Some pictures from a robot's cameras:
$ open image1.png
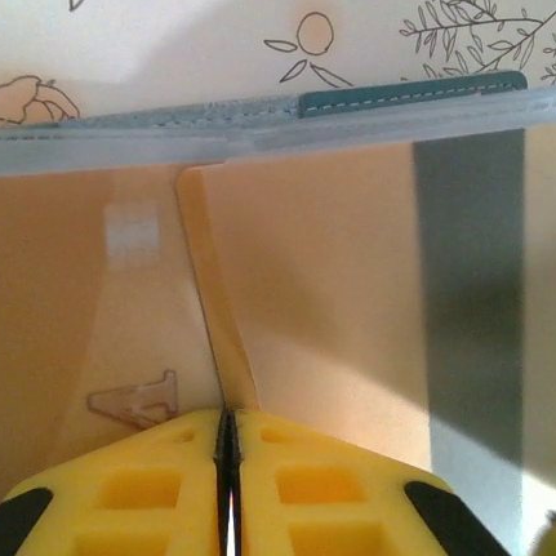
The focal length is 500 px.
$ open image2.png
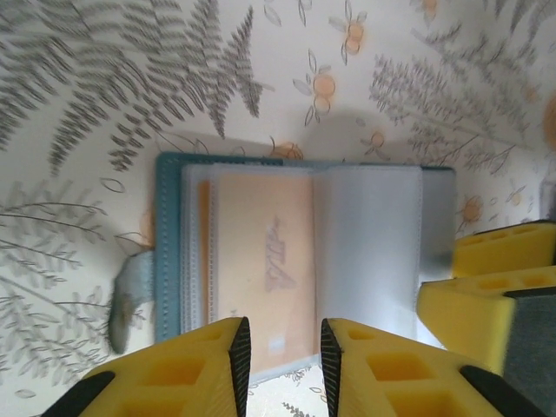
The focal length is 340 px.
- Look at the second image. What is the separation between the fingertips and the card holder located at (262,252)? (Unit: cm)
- about 5.6 centimetres
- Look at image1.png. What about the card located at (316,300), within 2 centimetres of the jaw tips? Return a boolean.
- false
